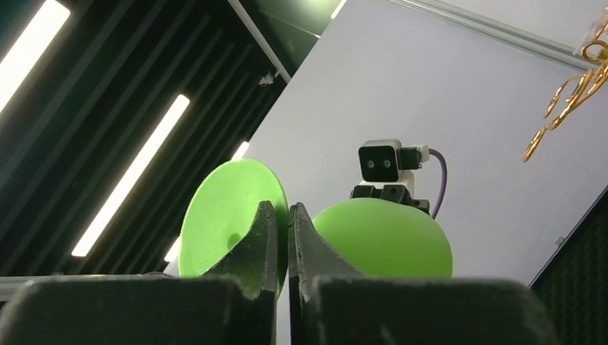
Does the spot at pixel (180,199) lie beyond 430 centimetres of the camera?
nope
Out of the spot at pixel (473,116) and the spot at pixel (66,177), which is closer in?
the spot at pixel (473,116)
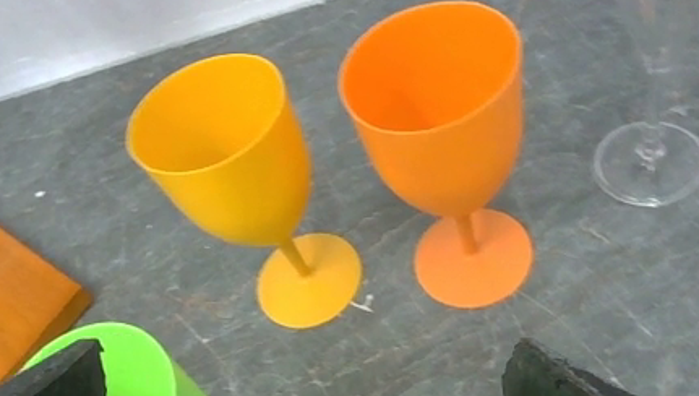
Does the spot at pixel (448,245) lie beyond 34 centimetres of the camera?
yep
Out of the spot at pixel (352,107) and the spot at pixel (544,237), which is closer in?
the spot at pixel (352,107)
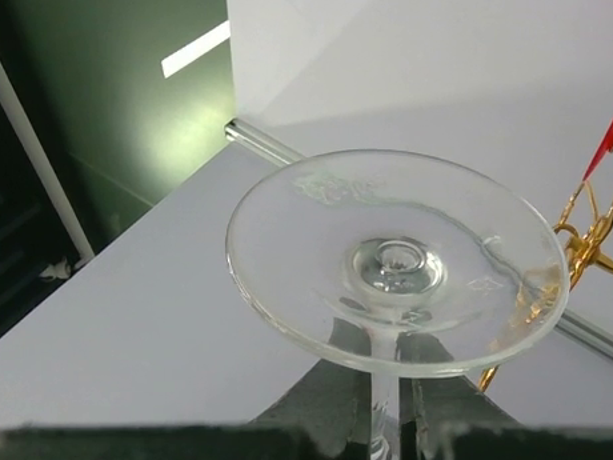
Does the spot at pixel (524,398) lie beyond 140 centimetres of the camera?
nope
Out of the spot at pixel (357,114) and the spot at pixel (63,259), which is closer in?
the spot at pixel (357,114)
